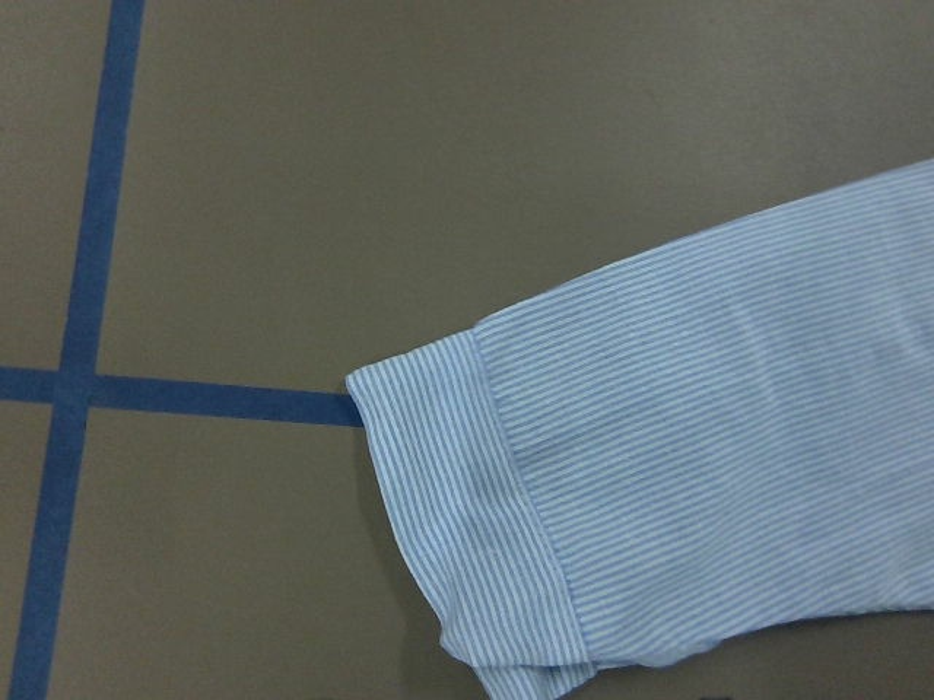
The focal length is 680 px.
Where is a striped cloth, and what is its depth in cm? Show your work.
Pixel: (669, 455)
Edge pixels: (635, 257), (751, 629)
Apparent size = √((751 - 635)² + (629 - 257)²) = 390 px
Actual size ≈ 11.4 cm
Depth = focal length · actual size / apparent size = 680 · 11.4 / 390 = 19.9 cm
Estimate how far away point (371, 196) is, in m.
0.197
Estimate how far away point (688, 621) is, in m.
0.190
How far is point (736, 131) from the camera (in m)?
0.225
